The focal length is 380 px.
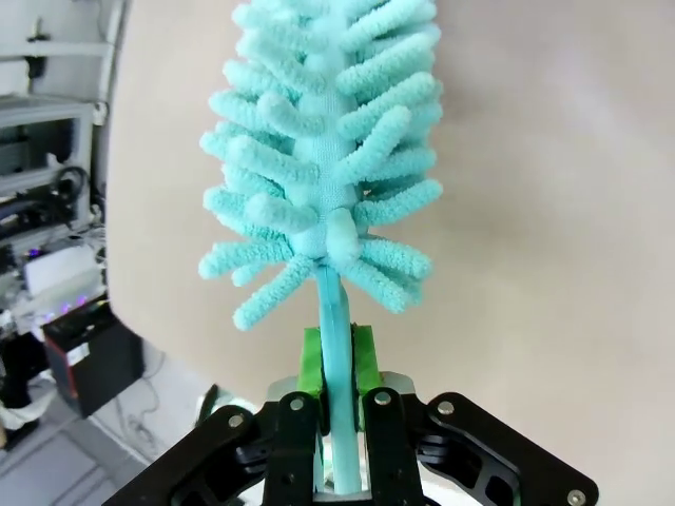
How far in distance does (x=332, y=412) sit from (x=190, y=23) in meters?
0.28

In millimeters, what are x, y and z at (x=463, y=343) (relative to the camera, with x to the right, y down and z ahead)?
(84, 56, 243)

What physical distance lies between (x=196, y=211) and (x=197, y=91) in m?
0.10

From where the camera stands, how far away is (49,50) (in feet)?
3.37

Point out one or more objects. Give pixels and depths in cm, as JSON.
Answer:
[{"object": "teal duster", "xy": [322, 158], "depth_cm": 10.6}]

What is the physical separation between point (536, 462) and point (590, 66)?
201 millimetres

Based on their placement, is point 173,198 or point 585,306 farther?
point 173,198

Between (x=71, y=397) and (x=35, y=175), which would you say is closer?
(x=35, y=175)

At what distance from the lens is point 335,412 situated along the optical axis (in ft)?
0.39

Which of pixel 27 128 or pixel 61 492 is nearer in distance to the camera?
pixel 27 128

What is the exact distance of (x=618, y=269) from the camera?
0.623ft

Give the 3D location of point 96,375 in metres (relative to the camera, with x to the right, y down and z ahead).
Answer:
(-1.117, 0.538, 1.461)

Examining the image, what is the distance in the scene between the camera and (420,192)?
120mm

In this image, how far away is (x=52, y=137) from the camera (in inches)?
53.20

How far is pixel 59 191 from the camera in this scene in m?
1.34

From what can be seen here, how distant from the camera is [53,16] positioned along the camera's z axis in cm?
139.3

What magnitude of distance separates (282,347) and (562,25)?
299 mm

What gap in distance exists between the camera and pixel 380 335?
0.26 meters
